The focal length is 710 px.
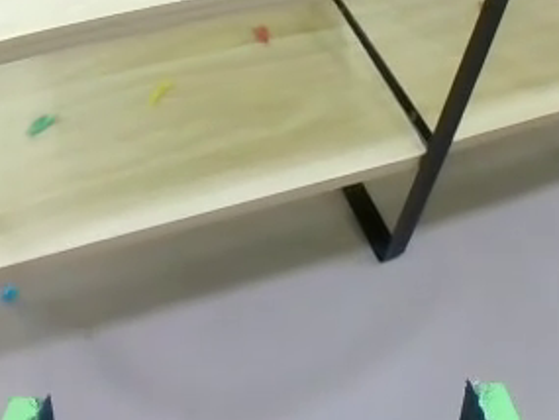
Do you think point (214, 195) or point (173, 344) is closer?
point (214, 195)

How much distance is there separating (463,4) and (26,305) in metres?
0.466

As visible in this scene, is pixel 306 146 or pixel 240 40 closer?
pixel 306 146

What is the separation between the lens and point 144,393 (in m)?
0.551

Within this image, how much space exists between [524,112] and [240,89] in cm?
22.4

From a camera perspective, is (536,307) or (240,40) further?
(536,307)

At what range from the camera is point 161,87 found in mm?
519

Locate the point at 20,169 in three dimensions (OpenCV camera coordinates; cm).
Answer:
(-17.7, -2.8, 46.6)

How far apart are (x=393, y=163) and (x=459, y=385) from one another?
21.2 cm

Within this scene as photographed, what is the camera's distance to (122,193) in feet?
1.521

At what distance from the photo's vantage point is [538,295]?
635mm

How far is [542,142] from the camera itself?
2.426 ft

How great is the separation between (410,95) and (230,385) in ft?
0.889

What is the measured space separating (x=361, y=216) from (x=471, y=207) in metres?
0.114

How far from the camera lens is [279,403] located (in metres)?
0.558

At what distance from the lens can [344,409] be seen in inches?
22.09

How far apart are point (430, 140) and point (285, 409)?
9.45 inches

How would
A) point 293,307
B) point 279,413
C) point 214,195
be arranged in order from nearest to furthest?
point 214,195
point 279,413
point 293,307

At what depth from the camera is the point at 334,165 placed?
1.611 feet

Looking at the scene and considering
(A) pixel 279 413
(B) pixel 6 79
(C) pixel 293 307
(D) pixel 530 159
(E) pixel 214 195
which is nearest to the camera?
(E) pixel 214 195

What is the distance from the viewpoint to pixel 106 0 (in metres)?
0.305

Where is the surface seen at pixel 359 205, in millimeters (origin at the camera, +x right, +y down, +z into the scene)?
(76, -5, 667)

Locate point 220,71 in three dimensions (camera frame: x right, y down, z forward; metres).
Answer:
(-0.044, -0.105, 0.532)
